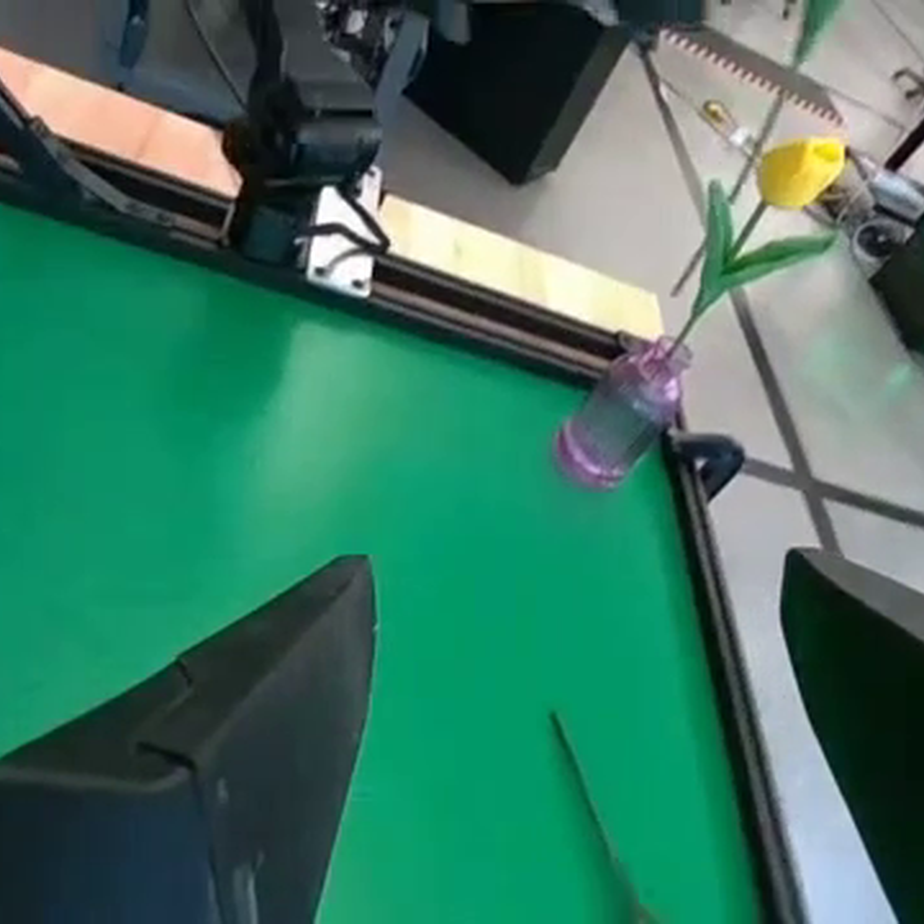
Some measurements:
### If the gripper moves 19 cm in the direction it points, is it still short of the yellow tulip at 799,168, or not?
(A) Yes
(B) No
(A) Yes

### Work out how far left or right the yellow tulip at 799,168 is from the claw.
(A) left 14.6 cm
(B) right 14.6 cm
(B) right 14.6 cm

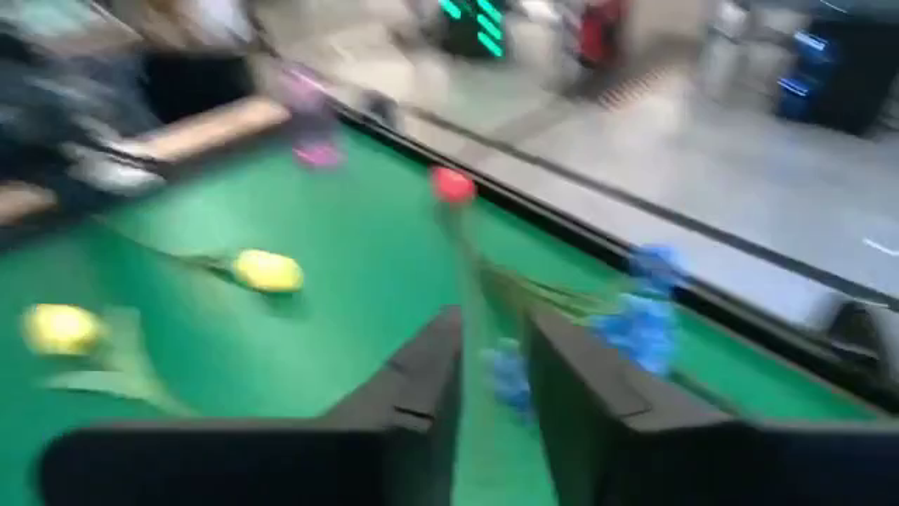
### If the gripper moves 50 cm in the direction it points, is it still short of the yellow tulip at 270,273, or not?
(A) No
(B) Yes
(A) No

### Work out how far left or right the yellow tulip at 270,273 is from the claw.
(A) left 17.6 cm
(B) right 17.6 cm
(A) left 17.6 cm

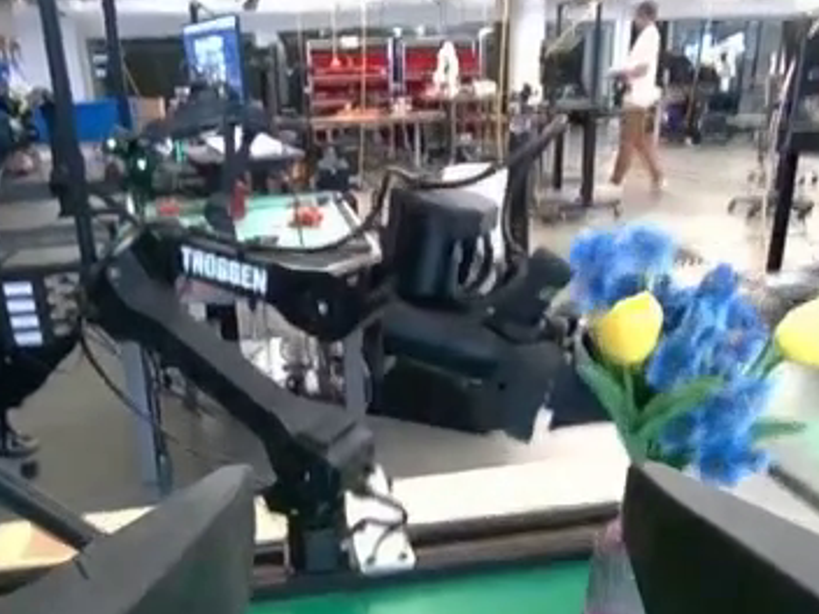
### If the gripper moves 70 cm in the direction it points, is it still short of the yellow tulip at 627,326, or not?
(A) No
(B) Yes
(A) No

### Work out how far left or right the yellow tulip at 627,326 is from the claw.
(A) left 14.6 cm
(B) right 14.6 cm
(B) right 14.6 cm

